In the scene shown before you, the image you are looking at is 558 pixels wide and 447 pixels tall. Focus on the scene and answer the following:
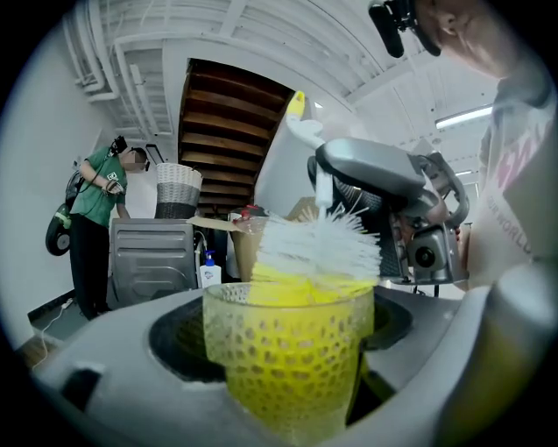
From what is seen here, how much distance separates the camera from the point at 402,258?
0.104 meters

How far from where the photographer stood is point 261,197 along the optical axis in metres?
2.346

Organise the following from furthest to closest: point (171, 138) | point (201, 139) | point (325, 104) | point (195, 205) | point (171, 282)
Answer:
point (171, 138) > point (201, 139) > point (325, 104) > point (195, 205) > point (171, 282)

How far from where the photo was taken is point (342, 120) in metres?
1.386

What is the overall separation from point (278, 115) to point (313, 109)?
0.559m

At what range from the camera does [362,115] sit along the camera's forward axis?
145.4cm

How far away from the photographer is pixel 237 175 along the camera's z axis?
2.177 meters

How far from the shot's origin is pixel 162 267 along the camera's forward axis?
22.60 inches

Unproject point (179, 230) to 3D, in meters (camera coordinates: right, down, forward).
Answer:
(-0.551, 0.039, 0.634)

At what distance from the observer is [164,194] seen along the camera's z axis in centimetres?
76.0

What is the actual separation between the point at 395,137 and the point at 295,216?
2.558 metres

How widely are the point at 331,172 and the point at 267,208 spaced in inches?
82.65

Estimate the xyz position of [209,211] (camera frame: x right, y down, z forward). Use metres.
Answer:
(-1.344, -0.226, 2.401)

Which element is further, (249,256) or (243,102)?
(243,102)

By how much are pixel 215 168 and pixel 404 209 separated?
7.733 ft

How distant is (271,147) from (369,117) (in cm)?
165.5

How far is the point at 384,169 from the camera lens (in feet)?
0.217

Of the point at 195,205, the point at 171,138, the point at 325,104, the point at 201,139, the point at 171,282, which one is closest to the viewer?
the point at 171,282

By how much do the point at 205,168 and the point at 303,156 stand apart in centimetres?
155.8

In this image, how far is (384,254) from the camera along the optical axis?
0.375ft

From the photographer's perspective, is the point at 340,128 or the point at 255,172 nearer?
the point at 340,128

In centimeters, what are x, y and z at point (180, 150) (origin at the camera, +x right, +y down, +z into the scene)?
(-134.7, -99.0, 142.9)

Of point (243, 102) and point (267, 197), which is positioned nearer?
point (243, 102)
